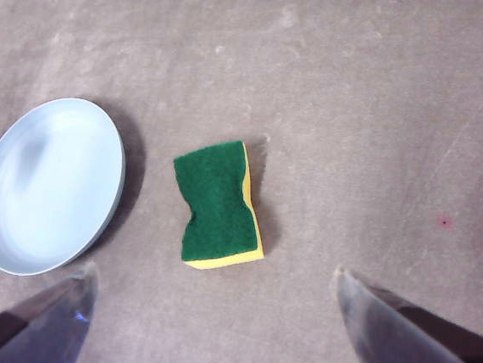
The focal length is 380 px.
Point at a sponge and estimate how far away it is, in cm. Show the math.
Location: (222, 237)
Edge pixels: (204, 148), (224, 266)
Size in pixels = √((224 - 204)² + (266 - 148)²) = 120 px
Actual size ≈ 10.2 cm
Distance from the camera = focal length · actual size / size in pixels = 380 · 10.2 / 120 = 32.3 cm
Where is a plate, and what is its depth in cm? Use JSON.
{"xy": [51, 186], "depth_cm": 43.2}
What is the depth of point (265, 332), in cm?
30.6
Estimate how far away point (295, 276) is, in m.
0.310
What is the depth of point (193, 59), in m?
0.415
